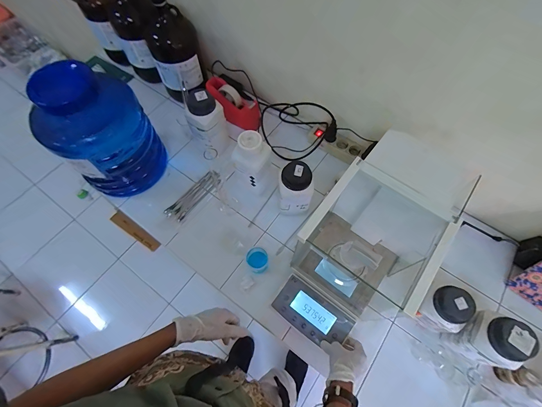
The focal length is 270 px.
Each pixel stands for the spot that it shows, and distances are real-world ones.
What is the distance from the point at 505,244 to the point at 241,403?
789mm

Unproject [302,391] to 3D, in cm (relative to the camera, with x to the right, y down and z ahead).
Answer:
(14.3, 84.3, 122.0)

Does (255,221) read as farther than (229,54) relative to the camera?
No

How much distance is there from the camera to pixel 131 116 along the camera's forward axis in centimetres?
65.7

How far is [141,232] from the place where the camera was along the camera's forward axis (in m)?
1.47

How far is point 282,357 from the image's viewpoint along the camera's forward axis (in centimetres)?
131.3

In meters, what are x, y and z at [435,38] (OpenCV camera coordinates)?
(0.407, -0.408, 0.672)

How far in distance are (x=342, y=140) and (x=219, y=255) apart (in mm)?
515

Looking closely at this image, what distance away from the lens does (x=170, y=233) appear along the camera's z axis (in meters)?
0.80

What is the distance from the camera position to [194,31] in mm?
791

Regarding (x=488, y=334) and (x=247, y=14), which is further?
(x=247, y=14)

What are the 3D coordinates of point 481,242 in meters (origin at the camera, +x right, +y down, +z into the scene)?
(0.582, 0.107, 0.752)

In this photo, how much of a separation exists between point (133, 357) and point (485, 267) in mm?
852

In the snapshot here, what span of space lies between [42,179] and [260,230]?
1.84 meters

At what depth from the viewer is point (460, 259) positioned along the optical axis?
73.4cm

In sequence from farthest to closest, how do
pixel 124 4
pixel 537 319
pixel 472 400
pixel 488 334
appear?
pixel 124 4
pixel 537 319
pixel 472 400
pixel 488 334

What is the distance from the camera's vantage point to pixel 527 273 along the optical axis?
26.46 inches

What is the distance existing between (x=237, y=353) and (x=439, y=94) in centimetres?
131.6

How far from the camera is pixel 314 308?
658 millimetres

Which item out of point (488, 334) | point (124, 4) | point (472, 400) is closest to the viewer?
point (488, 334)

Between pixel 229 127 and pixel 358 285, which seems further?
pixel 229 127

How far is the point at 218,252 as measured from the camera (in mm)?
740

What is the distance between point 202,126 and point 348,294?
0.59m
